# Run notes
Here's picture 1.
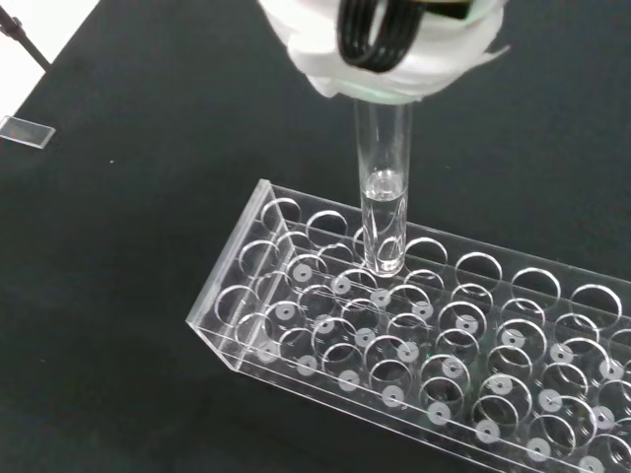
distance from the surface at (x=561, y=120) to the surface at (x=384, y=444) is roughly 22.3 cm
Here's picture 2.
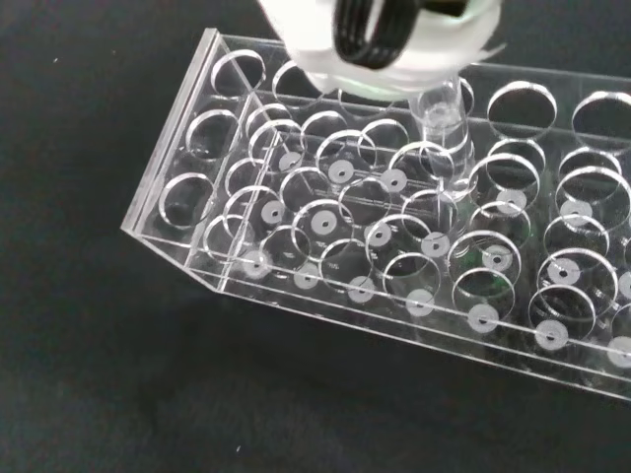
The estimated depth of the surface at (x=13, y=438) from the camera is 25.9 cm.
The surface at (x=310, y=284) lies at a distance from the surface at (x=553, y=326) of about 9.3 cm.
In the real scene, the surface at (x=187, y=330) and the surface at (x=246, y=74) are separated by 10.9 cm, point to point.
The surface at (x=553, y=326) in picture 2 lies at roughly 21.7 cm from the camera.
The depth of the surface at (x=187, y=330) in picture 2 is 25.6 cm.
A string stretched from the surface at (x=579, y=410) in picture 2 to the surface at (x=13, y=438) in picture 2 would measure 22.7 cm.
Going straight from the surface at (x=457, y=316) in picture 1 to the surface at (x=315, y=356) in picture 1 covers 7.8 cm.
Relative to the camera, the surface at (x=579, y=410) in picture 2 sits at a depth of 20.8 cm.
